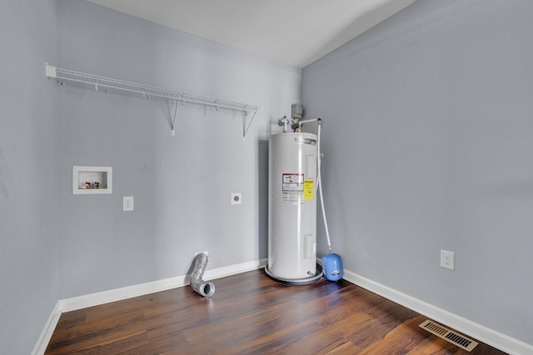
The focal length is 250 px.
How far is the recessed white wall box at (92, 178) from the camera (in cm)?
199.4
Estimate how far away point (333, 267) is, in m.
2.477
